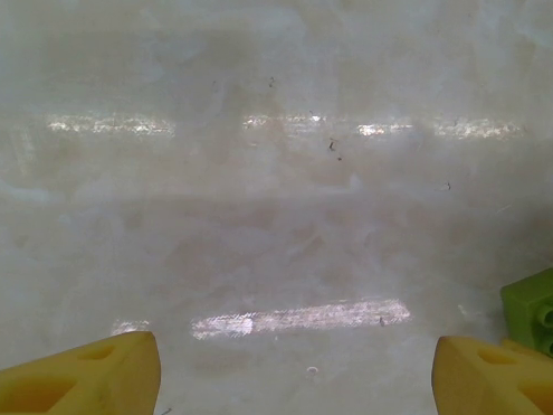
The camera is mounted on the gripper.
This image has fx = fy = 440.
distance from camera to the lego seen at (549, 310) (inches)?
7.7 inches.
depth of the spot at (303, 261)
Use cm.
19.7 centimeters.
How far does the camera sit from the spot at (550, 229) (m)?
0.214 meters.
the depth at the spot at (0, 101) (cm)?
16.5 centimeters.
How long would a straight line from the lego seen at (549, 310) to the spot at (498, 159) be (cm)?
7.2 centimeters.
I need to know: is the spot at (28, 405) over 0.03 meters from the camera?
Yes.
